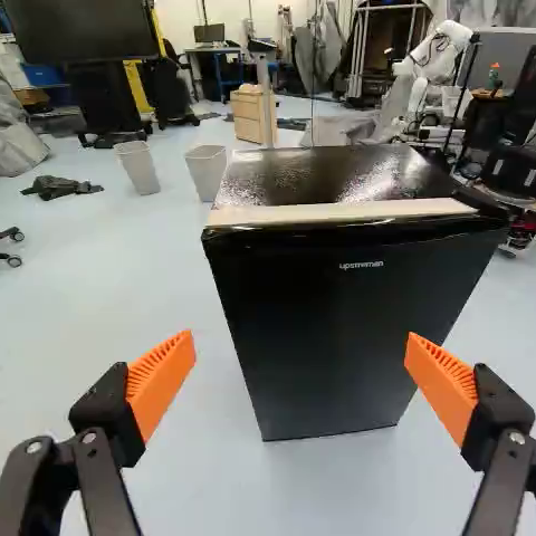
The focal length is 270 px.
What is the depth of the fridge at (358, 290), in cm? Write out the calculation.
Physical size ≈ 46.7 cm
Endpoints: (218, 297), (476, 285)
Apparent size = √((476 − 218)² + (297 − 285)²) = 258 px
Distance = focal length × physical size ÷ apparent size = 270 × 46.7 ÷ 258 = 48.9 cm
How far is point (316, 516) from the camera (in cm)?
74.6
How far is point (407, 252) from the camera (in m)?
0.422
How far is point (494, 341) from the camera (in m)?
1.180
